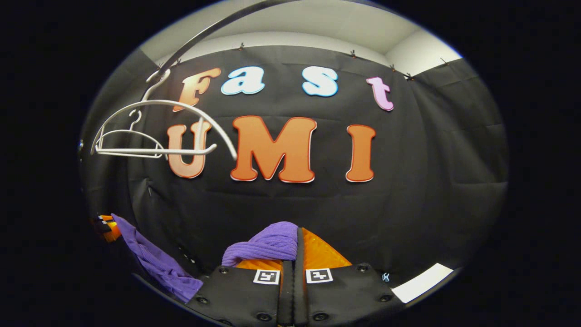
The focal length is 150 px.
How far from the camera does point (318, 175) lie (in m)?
0.678

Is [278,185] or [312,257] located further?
[278,185]

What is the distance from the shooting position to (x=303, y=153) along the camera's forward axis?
2.221 ft

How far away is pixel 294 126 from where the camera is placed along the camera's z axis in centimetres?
68.0

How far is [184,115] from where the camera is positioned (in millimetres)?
623

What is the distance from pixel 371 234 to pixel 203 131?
1.144 m

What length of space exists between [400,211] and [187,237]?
53.65 inches

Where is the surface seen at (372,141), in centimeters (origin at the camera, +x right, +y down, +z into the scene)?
(45.1, -16.5, 71.2)

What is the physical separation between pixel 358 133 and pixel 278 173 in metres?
0.486

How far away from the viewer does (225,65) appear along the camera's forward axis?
677 millimetres

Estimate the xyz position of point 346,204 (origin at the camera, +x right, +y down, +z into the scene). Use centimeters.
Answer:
(27.6, 21.4, 68.0)

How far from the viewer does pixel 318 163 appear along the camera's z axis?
68.1 cm

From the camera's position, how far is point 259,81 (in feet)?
2.244

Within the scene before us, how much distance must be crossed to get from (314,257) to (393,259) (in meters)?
1.238

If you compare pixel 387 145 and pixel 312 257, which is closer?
pixel 312 257

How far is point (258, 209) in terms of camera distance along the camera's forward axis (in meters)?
0.652

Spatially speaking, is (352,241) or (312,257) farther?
(352,241)

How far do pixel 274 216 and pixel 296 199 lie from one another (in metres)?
0.144

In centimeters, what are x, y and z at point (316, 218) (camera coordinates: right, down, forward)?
(11.9, 28.5, 66.4)

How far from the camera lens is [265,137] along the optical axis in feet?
2.195

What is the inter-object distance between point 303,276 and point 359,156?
0.738 m
